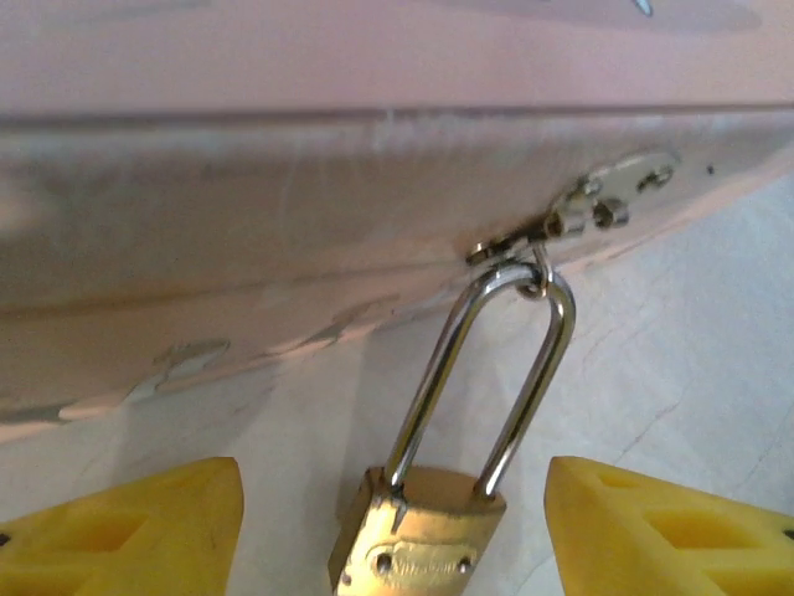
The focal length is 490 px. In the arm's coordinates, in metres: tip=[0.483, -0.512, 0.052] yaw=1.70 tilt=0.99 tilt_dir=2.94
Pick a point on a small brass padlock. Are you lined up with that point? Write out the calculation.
Small brass padlock: at (416, 543)
Spot straight below the gripper: (394, 484)
Gap right in the picture: about 0.005 m
Gap up in the picture: about -0.011 m
Picture right, in the arm's axes = (cos(yaw), sin(yaw)) = (cos(1.70), sin(1.70)) = (-0.129, 0.992)
Picture up, in the arm's axes = (-sin(yaw), cos(yaw)) = (-0.992, -0.129)
Move = gap right * picture right + gap up * picture up = 0.005 * (-0.129, 0.992) + (-0.011) * (-0.992, -0.129) = (0.010, 0.006) m
Target = tip + move = (0.483, -0.512) + (0.010, 0.006) = (0.493, -0.506) m
Distance to move = sqrt(0.010^2 + 0.006^2) = 0.012 m
Lined up (within 0.02 m)? 0.012 < 0.02, so yes
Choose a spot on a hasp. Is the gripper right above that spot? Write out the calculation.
Hasp: at (596, 205)
Spot straight below the gripper: (394, 484)
Gap right in the picture: about 0.007 m
Gap up in the picture: about 0.032 m
Picture right, in the arm's axes = (cos(yaw), sin(yaw)) = (cos(1.70), sin(1.70)) = (-0.129, 0.992)
Picture up, in the arm's axes = (-sin(yaw), cos(yaw)) = (-0.992, -0.129)
Move = gap right * picture right + gap up * picture up = 0.007 * (-0.129, 0.992) + 0.032 * (-0.992, -0.129) = (-0.033, 0.003) m
Target = tip + move = (0.483, -0.512) + (-0.033, 0.003) = (0.450, -0.509) m
Distance to move = sqrt((-0.033)^2 + 0.003^2) = 0.033 m
Lined up (within 0.02 m)? 0.033 >= 0.02, so no
